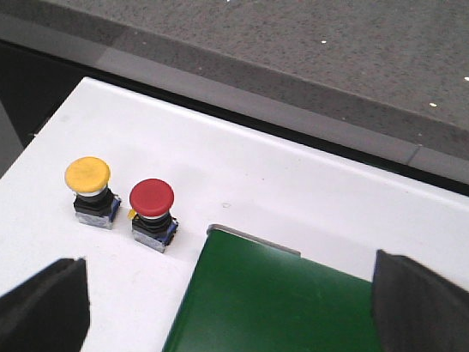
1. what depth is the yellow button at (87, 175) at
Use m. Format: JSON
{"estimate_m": 0.366}
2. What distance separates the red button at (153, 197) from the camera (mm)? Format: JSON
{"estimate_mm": 361}
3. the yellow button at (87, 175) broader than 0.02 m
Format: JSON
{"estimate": true}
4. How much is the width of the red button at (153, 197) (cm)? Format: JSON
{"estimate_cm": 3.7}
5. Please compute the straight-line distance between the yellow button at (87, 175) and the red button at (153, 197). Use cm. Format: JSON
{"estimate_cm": 6.0}
